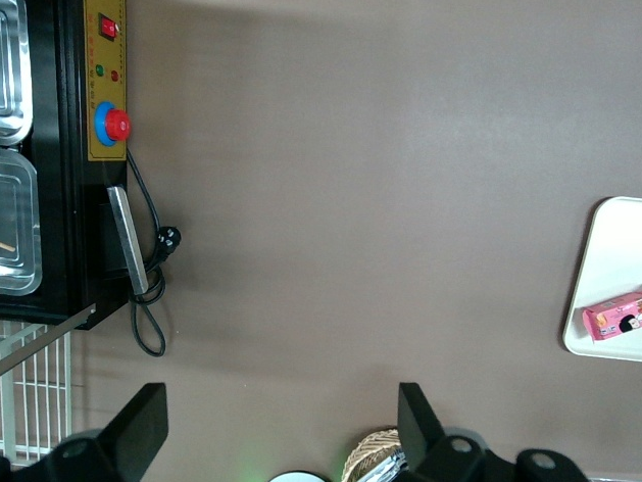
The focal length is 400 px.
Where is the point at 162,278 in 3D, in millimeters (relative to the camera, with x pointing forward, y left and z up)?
(643, 257, -61)

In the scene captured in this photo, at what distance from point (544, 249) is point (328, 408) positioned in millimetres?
439

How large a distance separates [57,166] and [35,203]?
5.1cm

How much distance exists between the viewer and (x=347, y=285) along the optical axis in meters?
0.63

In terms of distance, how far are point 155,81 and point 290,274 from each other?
1.149ft

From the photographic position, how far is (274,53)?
0.57 metres

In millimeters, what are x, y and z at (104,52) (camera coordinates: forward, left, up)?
(510, 277, 241)

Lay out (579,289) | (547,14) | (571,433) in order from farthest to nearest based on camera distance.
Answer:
(571,433) > (579,289) > (547,14)

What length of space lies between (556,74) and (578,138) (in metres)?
0.10

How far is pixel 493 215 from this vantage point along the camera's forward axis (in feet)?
1.97

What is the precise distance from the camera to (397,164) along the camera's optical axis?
593 mm

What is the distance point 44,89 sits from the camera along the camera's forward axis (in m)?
0.45

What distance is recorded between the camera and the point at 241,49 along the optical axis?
57.3 centimetres

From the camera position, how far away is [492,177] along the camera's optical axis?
0.59m

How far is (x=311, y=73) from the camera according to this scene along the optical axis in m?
0.57

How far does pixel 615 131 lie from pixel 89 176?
28.72 inches

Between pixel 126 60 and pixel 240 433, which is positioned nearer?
pixel 126 60

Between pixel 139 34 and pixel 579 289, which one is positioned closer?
pixel 139 34

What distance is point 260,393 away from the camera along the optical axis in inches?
26.60

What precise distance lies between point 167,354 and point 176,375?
39 mm

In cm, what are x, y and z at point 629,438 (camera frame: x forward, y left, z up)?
(66.4, -52.5, -33.7)

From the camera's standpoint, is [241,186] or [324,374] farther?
[324,374]

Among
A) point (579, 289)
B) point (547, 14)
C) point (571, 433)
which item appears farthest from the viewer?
point (571, 433)
